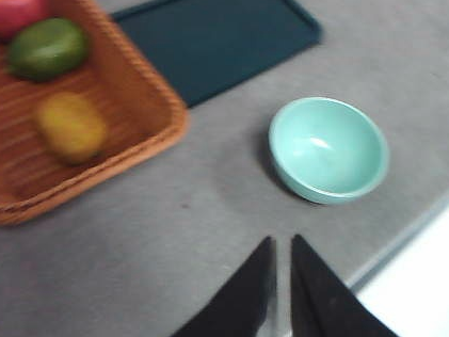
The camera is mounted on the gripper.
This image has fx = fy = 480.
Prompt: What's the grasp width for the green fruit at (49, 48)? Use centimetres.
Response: 6 centimetres

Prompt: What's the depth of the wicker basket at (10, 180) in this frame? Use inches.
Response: 18 inches

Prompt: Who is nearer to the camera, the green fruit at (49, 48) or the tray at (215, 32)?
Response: The green fruit

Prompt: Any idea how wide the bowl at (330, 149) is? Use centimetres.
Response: 13 centimetres

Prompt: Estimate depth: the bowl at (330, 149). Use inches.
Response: 22 inches

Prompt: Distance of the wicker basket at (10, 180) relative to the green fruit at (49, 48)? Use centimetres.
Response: 13 centimetres

